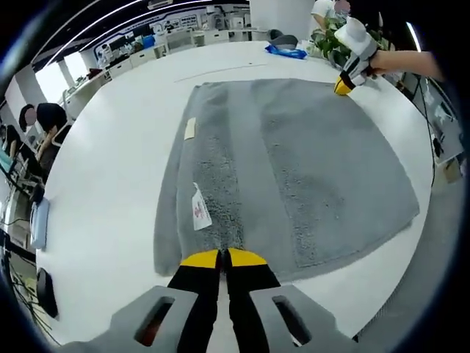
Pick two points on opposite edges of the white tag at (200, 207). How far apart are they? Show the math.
Real size ≈ 3.6 cm
Opposite edges: (199, 188), (203, 228)
Size in pixels = sqrt((203 - 199)^2 + (228 - 188)^2) = 40 px
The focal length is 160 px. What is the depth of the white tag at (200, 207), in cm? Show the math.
Distance = focal length * real size / size in pixels = 160 * 3.6 / 40 = 14.4 cm
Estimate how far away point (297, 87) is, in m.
0.24
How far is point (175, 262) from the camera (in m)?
0.11
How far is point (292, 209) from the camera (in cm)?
12.4
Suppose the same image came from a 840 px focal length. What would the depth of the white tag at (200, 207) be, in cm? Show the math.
Distance = focal length * real size / size in pixels = 840 * 3.6 / 40 = 75.6 cm
